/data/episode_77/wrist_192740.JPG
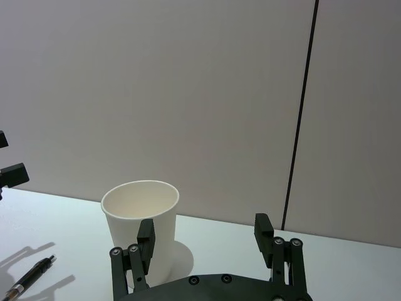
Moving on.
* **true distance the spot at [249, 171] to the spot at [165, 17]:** 25.1 cm.
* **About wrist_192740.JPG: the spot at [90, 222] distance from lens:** 42.3 cm.
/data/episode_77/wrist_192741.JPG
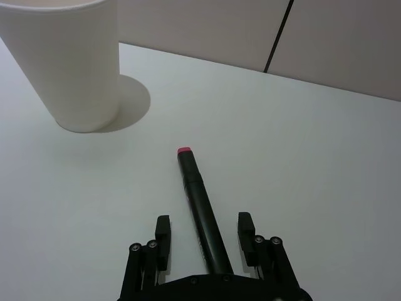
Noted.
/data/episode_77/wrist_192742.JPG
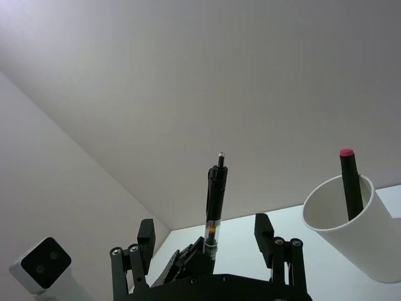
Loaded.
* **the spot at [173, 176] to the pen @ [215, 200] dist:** 51.9 cm.
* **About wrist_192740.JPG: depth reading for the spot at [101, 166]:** 45.6 cm.
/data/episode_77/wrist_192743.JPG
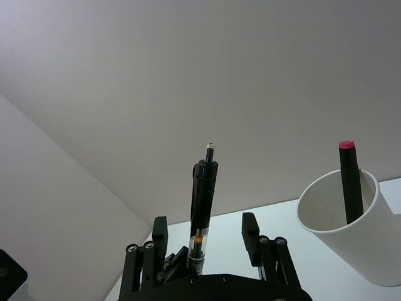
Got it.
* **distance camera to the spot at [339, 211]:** 29.5 cm.
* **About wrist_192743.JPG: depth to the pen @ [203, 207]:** 15.1 cm.
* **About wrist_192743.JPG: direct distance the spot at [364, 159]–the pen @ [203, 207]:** 32.2 cm.
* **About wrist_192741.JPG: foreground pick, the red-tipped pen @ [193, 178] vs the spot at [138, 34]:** The red-tipped pen @ [193, 178].
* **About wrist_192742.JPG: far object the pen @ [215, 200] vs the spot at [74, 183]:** The spot at [74, 183].
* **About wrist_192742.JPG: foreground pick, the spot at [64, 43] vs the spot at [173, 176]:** The spot at [64, 43].
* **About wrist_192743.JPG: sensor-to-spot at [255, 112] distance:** 38.9 cm.
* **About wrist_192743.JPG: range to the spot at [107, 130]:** 62.1 cm.
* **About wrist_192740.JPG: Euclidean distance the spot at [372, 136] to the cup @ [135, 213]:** 32.6 cm.
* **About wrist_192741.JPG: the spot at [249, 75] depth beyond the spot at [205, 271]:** 12.8 cm.
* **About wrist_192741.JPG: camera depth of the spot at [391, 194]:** 22.4 cm.
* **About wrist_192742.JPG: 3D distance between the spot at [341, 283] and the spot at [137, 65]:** 49.3 cm.
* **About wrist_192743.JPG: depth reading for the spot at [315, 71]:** 30.5 cm.
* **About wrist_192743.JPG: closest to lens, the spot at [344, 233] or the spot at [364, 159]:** The spot at [344, 233].
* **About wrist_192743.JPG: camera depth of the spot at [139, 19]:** 36.4 cm.
